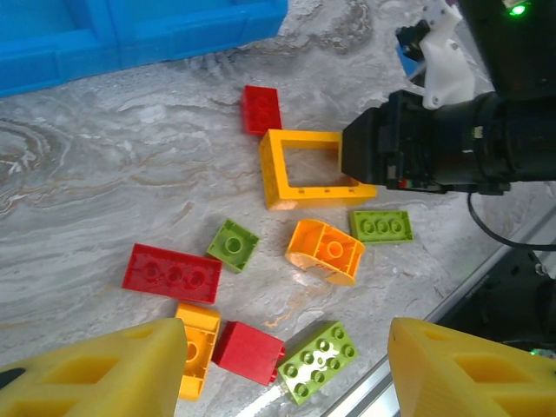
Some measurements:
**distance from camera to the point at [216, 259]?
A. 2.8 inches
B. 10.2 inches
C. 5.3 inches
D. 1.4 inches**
B

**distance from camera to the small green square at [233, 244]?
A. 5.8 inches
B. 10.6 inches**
B

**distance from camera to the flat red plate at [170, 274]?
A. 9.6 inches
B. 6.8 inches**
A

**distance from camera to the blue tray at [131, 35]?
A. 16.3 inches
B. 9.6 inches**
B

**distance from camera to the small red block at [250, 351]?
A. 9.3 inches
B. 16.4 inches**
A

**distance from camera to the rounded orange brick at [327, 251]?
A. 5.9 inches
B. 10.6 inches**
B

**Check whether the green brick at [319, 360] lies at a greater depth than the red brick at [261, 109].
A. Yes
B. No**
B

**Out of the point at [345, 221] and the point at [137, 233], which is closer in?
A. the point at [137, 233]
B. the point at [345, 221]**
A

